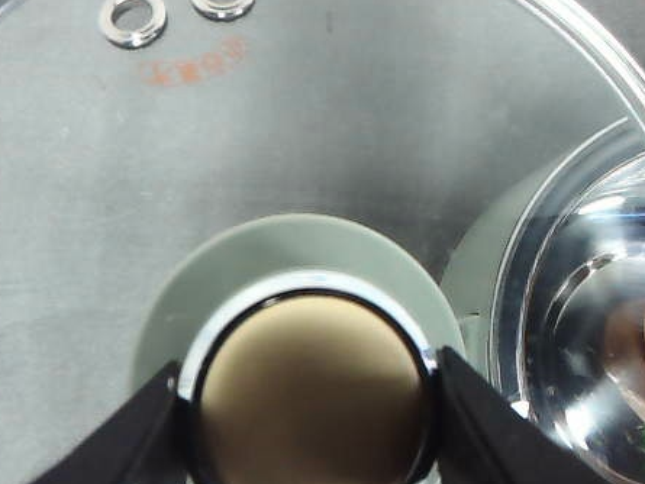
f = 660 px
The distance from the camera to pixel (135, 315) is 16.3 in.
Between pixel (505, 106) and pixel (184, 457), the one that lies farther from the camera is pixel (505, 106).
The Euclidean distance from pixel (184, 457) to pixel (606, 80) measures 5.7 in.
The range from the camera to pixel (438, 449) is 4.6 in.
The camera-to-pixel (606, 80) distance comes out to 7.0 in.
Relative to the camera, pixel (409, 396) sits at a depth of 4.3 in.
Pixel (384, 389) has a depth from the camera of 4.3 in.
